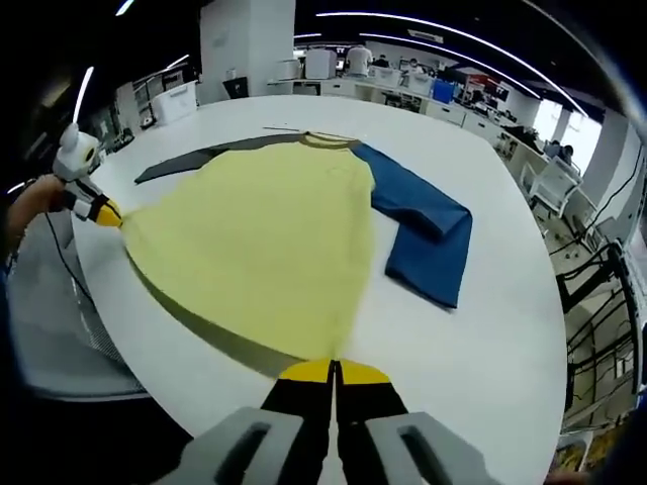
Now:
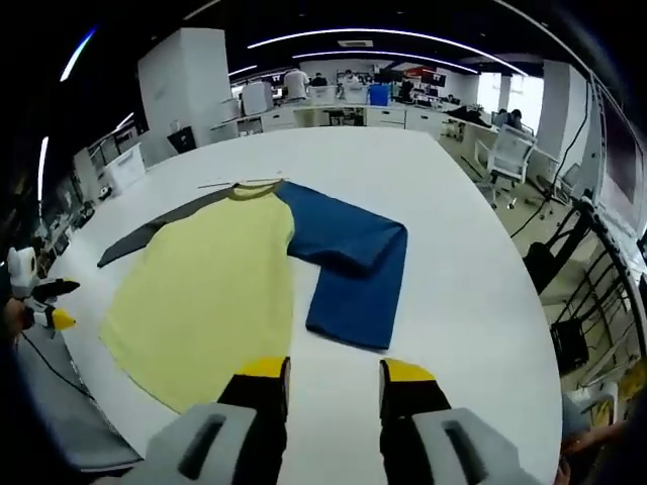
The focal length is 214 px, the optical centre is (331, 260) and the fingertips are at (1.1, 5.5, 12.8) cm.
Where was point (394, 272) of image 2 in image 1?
[461, 247]
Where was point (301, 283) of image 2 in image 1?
[380, 233]
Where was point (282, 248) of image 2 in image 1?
[366, 196]
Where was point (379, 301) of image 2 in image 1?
[450, 267]
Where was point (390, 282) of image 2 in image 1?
[458, 254]
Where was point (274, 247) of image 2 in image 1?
[356, 194]
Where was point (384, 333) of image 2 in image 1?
[453, 295]
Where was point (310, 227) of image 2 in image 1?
[390, 187]
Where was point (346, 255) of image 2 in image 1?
[427, 218]
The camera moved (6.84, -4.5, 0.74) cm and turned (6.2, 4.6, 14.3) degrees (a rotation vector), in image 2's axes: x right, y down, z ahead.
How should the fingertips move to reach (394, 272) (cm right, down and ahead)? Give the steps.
In image 1: (461, 247)
Lens distortion: too large to triangulate
Estimated depth ~ 25.1 cm
Right of the camera ~ 7.7 cm
Down from the camera ~ 1.5 cm
From the fingertips = (right, down, depth) - fingertips = (7.7, 1.5, 25.1) - (1.1, 5.5, 12.8) = (6.6, -4.0, 12.3) cm
Between the fingers? no
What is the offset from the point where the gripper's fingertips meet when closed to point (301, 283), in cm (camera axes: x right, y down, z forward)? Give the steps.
In image 1: (380, 233)
Lens distortion: small
Corrected for the turn = (380, 233) rotated by (-6.2, -4.6, -14.3) degrees = (357, 247)
Disparity in x = 357 - 301 = 56 px
Pixels from centre = 357 - 331 = 26 px
Depth = (focal length * move right - pixels from centre * move ahead) / disparity = (214 * 6.84 - 26 * 0.74) / 56 = (1463.76 - 19.24) / 56 = 1444.52 / 56 = 25.8 cm
Right of the camera = (x - centre x) * depth / focal length = (301 - 331) * 25.8 / 214 = -3.6 cm
Down from the camera = (y - centre y) * depth / focal length = (283 - 260) * 25.8 / 214 = 2.8 cm
From the fingertips = (right, down, depth) - fingertips = (-3.6, 2.8, 25.8) - (1.1, 5.5, 12.8) = (-4.7, -2.7, 13.0) cm
Between the fingers? no
